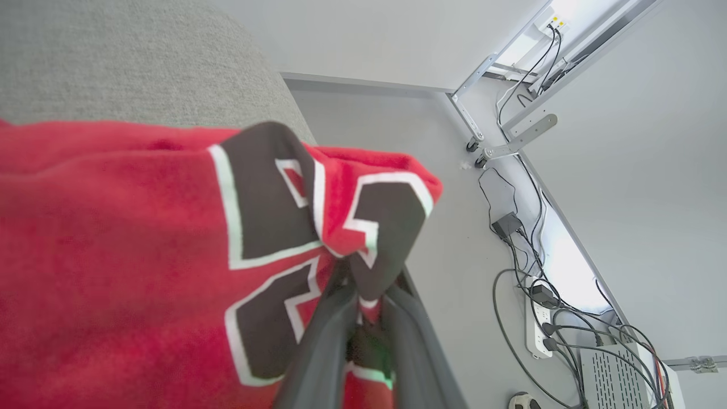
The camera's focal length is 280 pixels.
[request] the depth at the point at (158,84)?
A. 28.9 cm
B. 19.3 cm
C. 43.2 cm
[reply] B
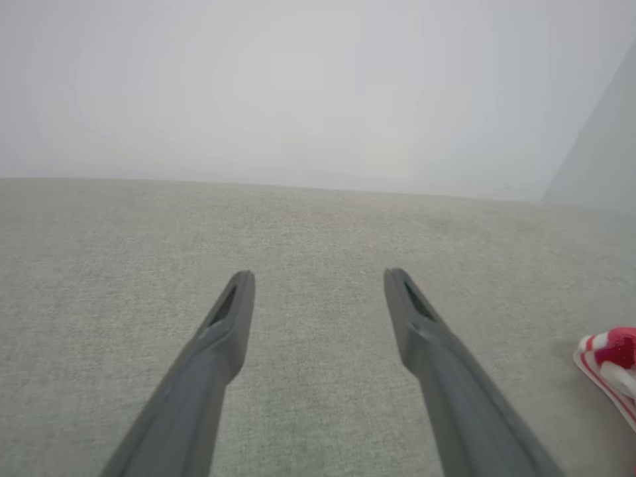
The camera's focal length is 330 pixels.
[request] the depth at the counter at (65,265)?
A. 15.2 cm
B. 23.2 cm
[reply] B
